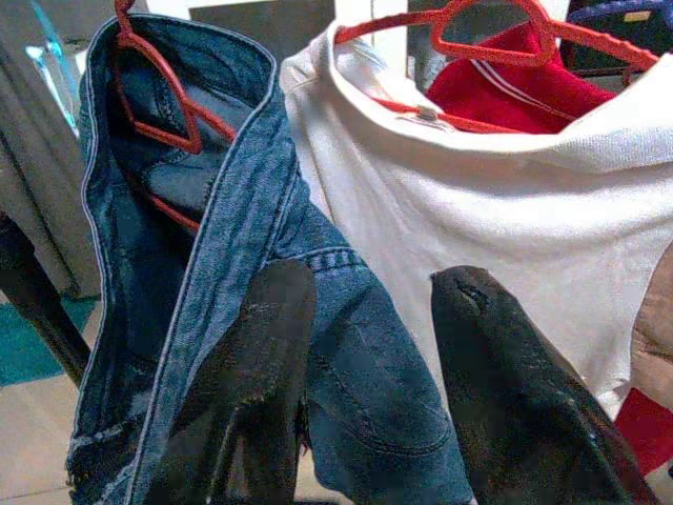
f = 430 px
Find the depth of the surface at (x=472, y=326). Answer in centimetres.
7.7 centimetres
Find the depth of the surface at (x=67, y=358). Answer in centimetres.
34.0 centimetres
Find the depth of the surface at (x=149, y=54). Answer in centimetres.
22.4 centimetres
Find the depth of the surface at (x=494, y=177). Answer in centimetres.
27.0 centimetres
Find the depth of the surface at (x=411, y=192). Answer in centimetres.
31.1 centimetres
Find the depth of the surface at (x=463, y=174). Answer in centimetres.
28.1 centimetres
